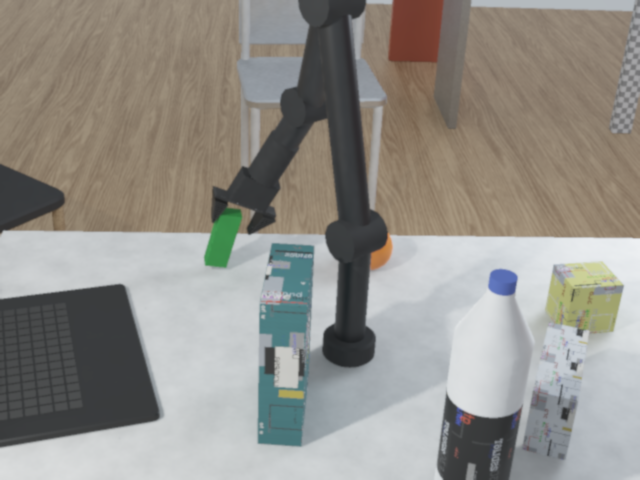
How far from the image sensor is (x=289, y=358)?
114.6 centimetres

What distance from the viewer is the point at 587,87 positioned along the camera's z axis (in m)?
4.459

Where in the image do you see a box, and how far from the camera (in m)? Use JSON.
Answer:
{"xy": [584, 296], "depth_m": 1.433}

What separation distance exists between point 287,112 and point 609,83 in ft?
11.408

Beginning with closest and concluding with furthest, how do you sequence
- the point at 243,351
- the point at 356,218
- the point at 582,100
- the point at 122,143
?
the point at 356,218, the point at 243,351, the point at 122,143, the point at 582,100

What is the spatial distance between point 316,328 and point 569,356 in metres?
0.394

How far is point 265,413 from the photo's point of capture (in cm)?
118.9

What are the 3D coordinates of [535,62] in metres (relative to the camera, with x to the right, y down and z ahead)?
(1.092, -0.899, 4.764)

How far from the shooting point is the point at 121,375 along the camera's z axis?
130.9 centimetres

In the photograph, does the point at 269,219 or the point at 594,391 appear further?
the point at 269,219

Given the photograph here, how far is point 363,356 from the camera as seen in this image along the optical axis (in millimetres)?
1359

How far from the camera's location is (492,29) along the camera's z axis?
5260mm

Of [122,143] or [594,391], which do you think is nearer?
[594,391]

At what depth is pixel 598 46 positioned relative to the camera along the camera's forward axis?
16.599 ft

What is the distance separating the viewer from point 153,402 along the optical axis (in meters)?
1.260

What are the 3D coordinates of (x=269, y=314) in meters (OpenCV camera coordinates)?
(-0.060, 0.089, 1.117)

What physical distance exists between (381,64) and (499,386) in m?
3.754

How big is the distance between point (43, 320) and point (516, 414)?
73.8cm
